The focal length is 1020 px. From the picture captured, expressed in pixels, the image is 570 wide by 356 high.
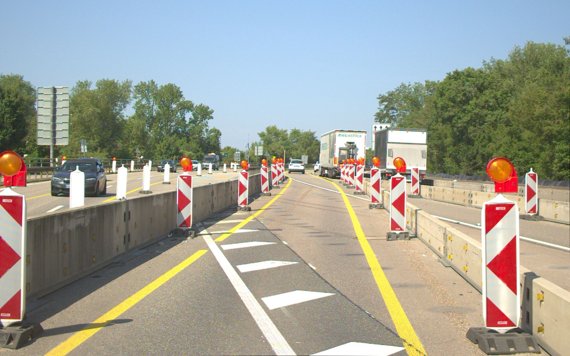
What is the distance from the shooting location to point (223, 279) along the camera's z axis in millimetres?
13032

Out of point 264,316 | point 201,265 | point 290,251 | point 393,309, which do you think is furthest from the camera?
point 290,251

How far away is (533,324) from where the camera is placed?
8.73 m

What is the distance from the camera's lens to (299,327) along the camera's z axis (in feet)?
30.8

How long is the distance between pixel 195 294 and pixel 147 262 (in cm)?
359

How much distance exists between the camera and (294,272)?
46.7ft

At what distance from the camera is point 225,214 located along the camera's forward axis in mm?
28243

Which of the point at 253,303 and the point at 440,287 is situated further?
the point at 440,287

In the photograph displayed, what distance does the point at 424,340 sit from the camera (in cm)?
890

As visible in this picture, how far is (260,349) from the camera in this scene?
836 cm

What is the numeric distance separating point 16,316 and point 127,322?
143 centimetres

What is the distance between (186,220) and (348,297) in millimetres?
8780

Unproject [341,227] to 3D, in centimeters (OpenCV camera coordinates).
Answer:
(135, 122, 2361)

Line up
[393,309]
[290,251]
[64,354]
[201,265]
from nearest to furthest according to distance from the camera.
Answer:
[64,354], [393,309], [201,265], [290,251]

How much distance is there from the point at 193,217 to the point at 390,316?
1015 cm

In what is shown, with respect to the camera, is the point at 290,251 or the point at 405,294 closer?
the point at 405,294

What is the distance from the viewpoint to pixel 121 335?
29.0ft

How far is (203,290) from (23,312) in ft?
12.3

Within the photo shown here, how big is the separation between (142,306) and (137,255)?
202 inches

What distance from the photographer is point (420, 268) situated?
14617mm

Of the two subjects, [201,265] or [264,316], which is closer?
[264,316]

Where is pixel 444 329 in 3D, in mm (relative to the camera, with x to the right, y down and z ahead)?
(1505, 1432, 9461)

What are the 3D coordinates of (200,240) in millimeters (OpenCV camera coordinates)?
(-1568, 1252, 19299)
